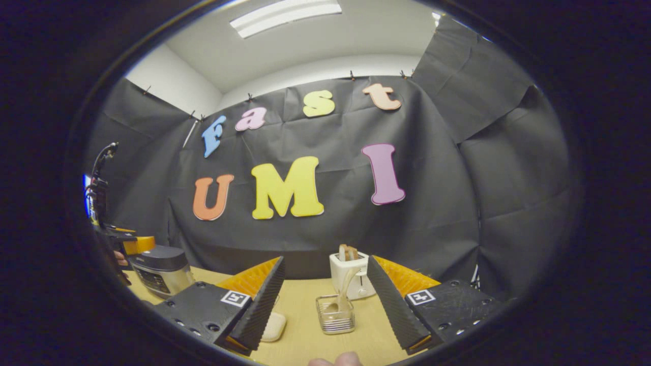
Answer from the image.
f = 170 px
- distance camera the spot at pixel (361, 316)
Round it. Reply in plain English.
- About 0.32 meters.
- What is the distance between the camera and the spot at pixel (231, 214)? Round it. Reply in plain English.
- About 0.76 meters from the camera.
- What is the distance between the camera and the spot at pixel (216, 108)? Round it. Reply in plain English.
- 1.67 meters.
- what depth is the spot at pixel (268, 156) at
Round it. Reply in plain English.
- Approximately 0.82 meters.
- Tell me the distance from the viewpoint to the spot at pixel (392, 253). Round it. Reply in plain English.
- About 0.64 meters from the camera.
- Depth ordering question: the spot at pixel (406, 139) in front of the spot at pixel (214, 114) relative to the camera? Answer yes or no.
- Yes.
